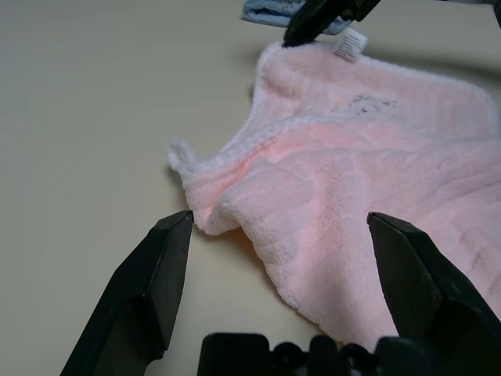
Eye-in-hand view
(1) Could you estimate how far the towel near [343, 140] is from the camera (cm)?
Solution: 22.9 centimeters
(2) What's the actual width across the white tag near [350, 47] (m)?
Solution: 0.025 meters
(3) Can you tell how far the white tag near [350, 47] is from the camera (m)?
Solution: 0.323 meters
